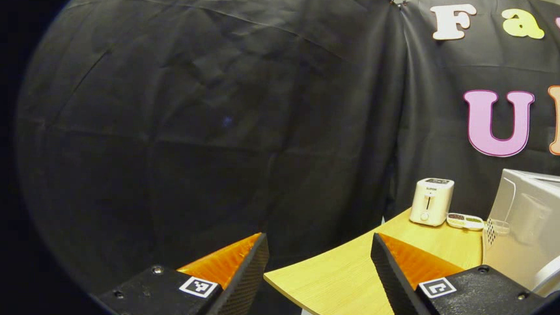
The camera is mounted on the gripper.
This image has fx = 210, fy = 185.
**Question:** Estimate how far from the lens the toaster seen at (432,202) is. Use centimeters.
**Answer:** 52.6 centimeters, roughly.

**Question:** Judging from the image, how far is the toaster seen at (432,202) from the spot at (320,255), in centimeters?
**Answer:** Around 43.6 centimeters, point to point.

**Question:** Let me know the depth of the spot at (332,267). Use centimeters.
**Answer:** About 32.9 centimeters from the camera.

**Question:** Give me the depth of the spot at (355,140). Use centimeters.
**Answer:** Its depth is about 64.6 centimeters.

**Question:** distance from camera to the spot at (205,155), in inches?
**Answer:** I'd say 16.6 inches.

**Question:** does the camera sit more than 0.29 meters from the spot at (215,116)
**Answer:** yes

